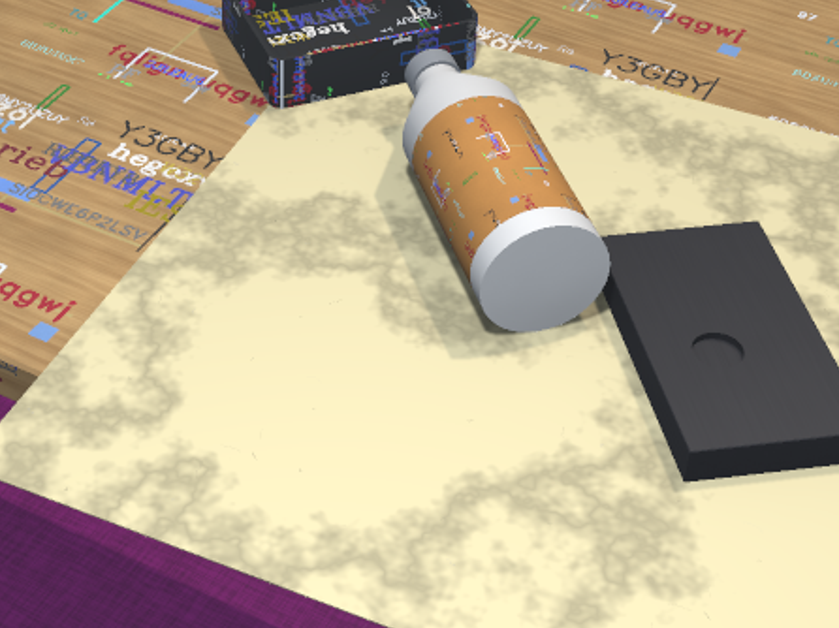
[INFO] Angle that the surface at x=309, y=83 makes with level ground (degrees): 90°
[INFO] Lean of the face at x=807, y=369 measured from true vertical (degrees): 90°
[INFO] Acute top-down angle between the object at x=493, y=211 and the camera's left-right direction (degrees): 73°
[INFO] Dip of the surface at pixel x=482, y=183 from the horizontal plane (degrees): 33°
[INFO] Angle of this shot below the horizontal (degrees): 42°
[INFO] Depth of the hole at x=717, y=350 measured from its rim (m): 0.004 m
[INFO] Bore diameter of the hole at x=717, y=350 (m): 0.025 m
